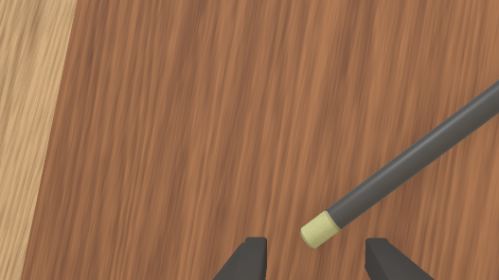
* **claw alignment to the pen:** right: 4 cm; up: 4 cm
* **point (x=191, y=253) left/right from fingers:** left: 5 cm
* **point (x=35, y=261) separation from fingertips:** 12 cm
